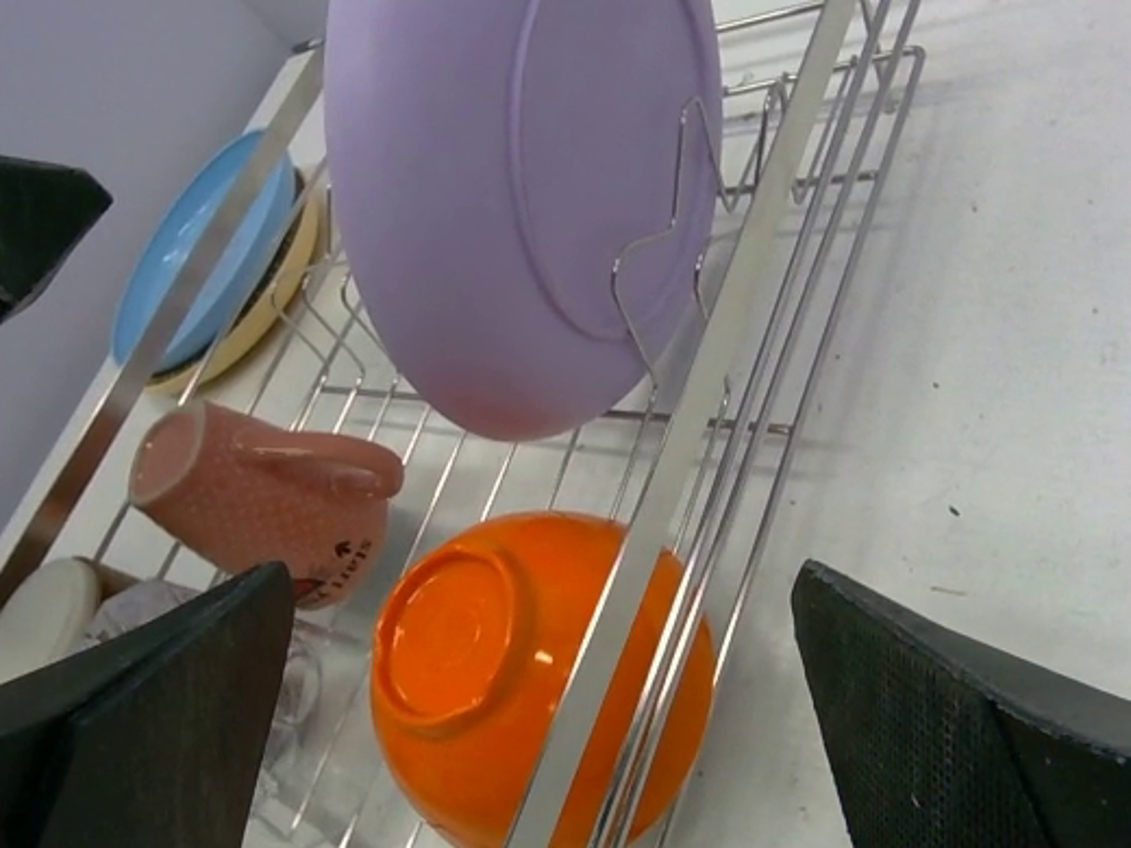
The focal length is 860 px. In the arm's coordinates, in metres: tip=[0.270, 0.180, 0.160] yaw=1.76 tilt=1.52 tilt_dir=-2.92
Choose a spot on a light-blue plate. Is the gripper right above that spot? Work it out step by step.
Light-blue plate: pixel (253, 246)
Spot straight below the gripper: (824, 766)
Offset right in the image ≈ -0.271 m
Offset up in the image ≈ 0.345 m
Image right, in the arm's axes = (cos(yaw), sin(yaw)) = (cos(1.76), sin(1.76)) = (-0.188, 0.982)
Image up, in the arm's axes = (-sin(yaw), cos(yaw)) = (-0.982, -0.188)
Move = offset right * image right + offset up * image up = -0.271 * (-0.188, 0.982) + 0.345 * (-0.982, -0.188) = (-0.288, -0.331) m
Target = tip + move = (0.270, 0.180) + (-0.288, -0.331) = (-0.018, -0.151) m
Length of the move = sqrt((-0.288)^2 + (-0.331)^2) = 0.439 m
Lined up (within 0.02 m)? 0.439 >= 0.02, so no
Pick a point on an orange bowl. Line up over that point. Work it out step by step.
Orange bowl: pixel (479, 627)
Spot straight below the gripper: (824, 766)
Offset right in the image ≈ -0.064 m
Offset up in the image ≈ 0.029 m
Image right, in the arm's axes = (cos(yaw), sin(yaw)) = (cos(1.76), sin(1.76)) = (-0.188, 0.982)
Image up, in the arm's axes = (-sin(yaw), cos(yaw)) = (-0.982, -0.188)
Move = offset right * image right + offset up * image up = -0.064 * (-0.188, 0.982) + 0.029 * (-0.982, -0.188) = (-0.016, -0.068) m
Target = tip + move = (0.270, 0.180) + (-0.016, -0.068) = (0.254, 0.112) m
Length of the move = sqrt((-0.016)^2 + (-0.068)^2) = 0.070 m
Lined up to begin with (within 0.02 m)? 0.070 >= 0.02, so no
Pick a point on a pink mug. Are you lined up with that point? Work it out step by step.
Pink mug: pixel (253, 492)
Spot straight below the gripper: (824, 766)
Offset right in the image ≈ -0.166 m
Offset up in the image ≈ 0.106 m
Image right, in the arm's axes = (cos(yaw), sin(yaw)) = (cos(1.76), sin(1.76)) = (-0.188, 0.982)
Image up, in the arm's axes = (-sin(yaw), cos(yaw)) = (-0.982, -0.188)
Move = offset right * image right + offset up * image up = -0.166 * (-0.188, 0.982) + 0.106 * (-0.982, -0.188) = (-0.073, -0.183) m
Target = tip + move = (0.270, 0.180) + (-0.073, -0.183) = (0.197, -0.003) m
Length of the move = sqrt((-0.073)^2 + (-0.183)^2) = 0.197 m
Lined up (within 0.02 m)? 0.197 >= 0.02, so no
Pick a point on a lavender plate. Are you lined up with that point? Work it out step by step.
Lavender plate: pixel (514, 72)
Spot straight below the gripper: (824, 766)
Offset right in the image ≈ 0.004 m
Offset up in the image ≈ 0.129 m
Image right, in the arm's axes = (cos(yaw), sin(yaw)) = (cos(1.76), sin(1.76)) = (-0.188, 0.982)
Image up, in the arm's axes = (-sin(yaw), cos(yaw)) = (-0.982, -0.188)
Move = offset right * image right + offset up * image up = 0.004 * (-0.188, 0.982) + 0.129 * (-0.982, -0.188) = (-0.127, -0.020) m
Target = tip + move = (0.270, 0.180) + (-0.127, -0.020) = (0.143, 0.160) m
Length of the move = sqrt((-0.127)^2 + (-0.020)^2) = 0.129 m
Lined up (within 0.02 m)? 0.129 >= 0.02, so no
